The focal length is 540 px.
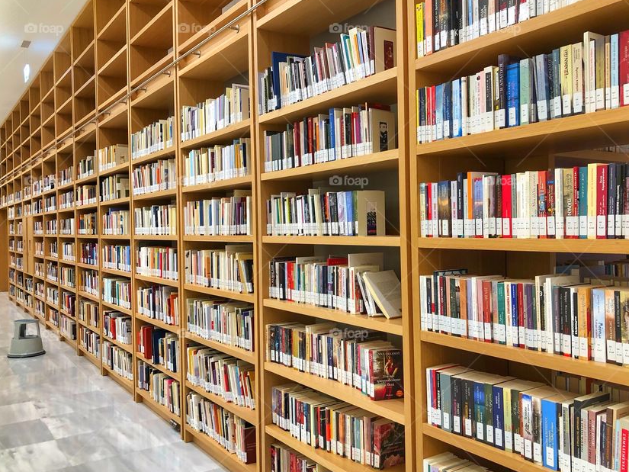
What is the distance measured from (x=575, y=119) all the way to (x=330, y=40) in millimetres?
1992

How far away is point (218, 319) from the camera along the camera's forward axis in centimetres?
374

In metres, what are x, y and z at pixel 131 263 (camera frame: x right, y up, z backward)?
(-1.78, -0.27, -5.29)

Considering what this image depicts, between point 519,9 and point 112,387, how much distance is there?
528cm

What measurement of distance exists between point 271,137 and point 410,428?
1.74 meters

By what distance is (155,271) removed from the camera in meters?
4.83

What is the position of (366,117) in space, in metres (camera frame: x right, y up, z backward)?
(0.24, 0.54, -2.43)

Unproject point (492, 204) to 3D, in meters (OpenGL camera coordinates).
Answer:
(0.63, 0.11, -1.87)

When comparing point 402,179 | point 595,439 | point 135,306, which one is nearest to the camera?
point 595,439

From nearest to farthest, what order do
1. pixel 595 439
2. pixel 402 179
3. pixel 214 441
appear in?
pixel 595 439 → pixel 402 179 → pixel 214 441

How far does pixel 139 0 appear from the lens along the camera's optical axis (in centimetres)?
500

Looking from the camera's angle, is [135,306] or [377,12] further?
[135,306]

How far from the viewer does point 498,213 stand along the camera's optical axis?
1858 millimetres

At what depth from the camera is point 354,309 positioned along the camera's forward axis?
2.50m

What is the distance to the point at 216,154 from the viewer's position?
3.69 meters

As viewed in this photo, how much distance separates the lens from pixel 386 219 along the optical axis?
9.45 feet

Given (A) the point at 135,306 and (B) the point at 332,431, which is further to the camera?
(A) the point at 135,306

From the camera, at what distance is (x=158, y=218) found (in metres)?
4.77

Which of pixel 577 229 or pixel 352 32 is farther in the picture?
pixel 352 32

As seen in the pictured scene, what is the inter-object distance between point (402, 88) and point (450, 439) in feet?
4.49

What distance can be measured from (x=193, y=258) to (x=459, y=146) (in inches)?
105

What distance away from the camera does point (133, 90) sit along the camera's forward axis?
503 centimetres

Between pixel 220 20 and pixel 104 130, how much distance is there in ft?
10.9
